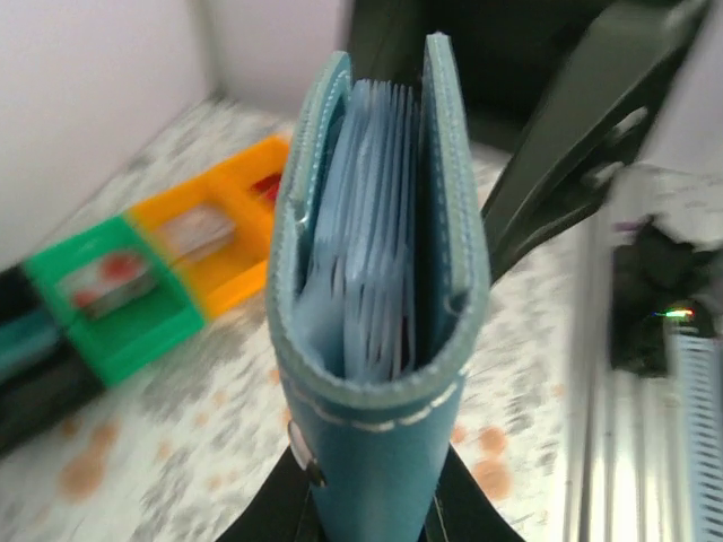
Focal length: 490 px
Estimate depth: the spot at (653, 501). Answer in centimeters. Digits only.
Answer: 46.9
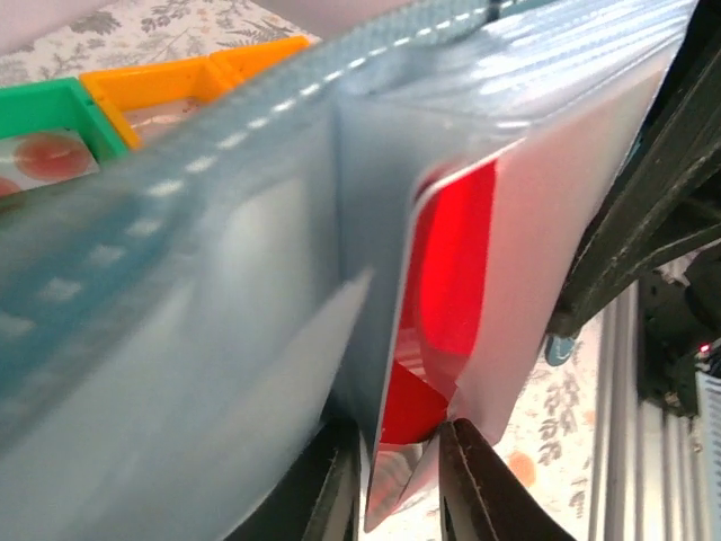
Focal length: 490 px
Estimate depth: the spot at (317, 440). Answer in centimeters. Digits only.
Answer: 8.0
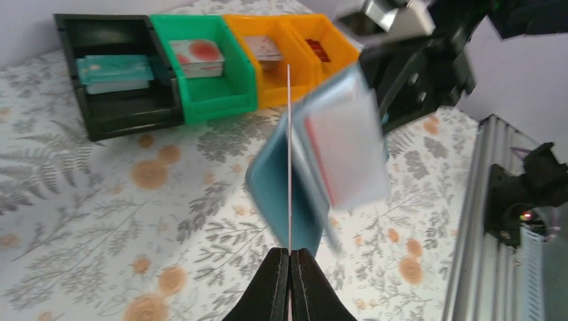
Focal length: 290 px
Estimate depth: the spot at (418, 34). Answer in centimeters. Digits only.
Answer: 25.5
